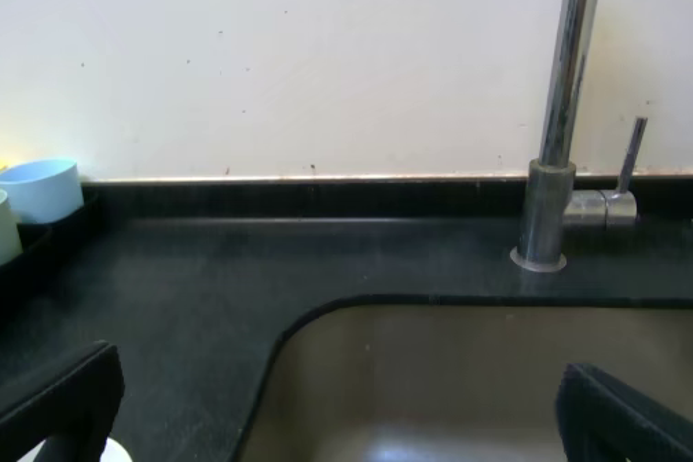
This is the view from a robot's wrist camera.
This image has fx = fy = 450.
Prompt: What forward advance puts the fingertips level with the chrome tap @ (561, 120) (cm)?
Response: 28.4

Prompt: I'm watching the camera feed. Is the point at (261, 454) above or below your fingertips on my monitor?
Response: below

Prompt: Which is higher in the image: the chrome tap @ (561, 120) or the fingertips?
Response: the chrome tap @ (561, 120)

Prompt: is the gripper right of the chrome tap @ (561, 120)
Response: nope

